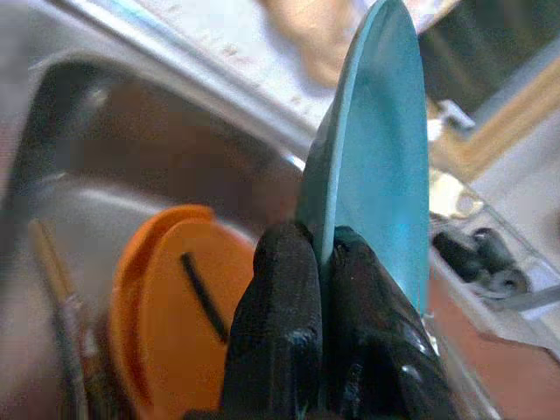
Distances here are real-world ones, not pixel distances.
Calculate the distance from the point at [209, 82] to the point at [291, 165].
about 137 millimetres
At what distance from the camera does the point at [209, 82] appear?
about 398 millimetres
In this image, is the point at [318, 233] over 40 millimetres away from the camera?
yes
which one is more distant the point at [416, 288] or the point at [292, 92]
the point at [292, 92]
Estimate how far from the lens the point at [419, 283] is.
about 243 millimetres
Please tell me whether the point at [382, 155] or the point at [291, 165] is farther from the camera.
the point at [291, 165]
